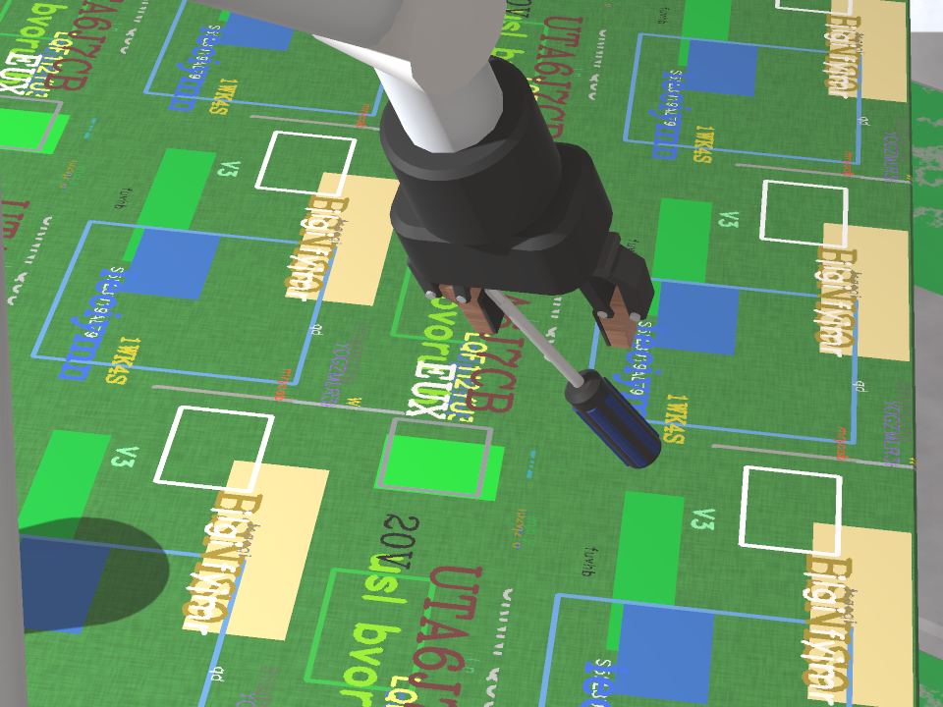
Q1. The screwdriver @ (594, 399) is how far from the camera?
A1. About 1.39 meters.

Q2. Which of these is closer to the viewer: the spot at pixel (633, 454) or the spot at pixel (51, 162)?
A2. The spot at pixel (633, 454).

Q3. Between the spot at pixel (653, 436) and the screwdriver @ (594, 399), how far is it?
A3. About 0.05 meters.

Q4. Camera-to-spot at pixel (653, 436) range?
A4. About 1.42 meters.

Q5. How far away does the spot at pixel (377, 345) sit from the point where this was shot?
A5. About 1.74 meters.

